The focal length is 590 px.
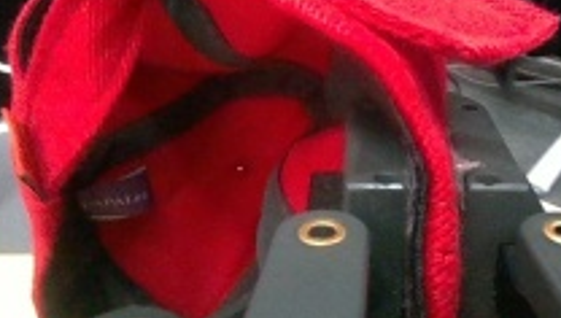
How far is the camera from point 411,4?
84mm

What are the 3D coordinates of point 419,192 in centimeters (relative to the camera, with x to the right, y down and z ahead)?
(2.0, 0.5, 8.1)

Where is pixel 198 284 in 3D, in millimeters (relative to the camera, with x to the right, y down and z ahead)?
(-24, 37, 182)

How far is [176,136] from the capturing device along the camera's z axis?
0.174 metres

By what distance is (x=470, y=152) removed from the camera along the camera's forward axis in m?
0.085

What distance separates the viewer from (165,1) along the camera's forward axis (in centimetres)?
13.5

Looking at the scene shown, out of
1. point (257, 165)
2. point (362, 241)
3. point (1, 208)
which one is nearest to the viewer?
point (362, 241)

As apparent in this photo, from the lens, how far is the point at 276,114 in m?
0.166

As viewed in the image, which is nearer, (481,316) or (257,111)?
(481,316)

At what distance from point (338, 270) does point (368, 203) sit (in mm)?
16

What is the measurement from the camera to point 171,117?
0.171 metres

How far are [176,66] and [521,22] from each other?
10.0 cm

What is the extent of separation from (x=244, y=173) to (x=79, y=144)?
51 millimetres

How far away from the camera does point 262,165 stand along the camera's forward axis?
172mm

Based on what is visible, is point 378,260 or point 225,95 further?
point 225,95

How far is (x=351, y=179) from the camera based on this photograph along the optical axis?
0.081 metres

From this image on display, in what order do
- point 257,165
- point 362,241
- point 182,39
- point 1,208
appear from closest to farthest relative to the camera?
point 362,241
point 182,39
point 257,165
point 1,208

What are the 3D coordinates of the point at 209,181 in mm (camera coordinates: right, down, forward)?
(-20, 6, 177)

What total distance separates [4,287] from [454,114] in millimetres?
487

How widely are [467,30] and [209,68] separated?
3.77 inches

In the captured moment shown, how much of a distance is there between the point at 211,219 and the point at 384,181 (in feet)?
0.349

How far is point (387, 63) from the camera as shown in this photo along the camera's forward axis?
8.3cm

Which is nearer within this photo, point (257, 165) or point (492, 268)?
point (492, 268)
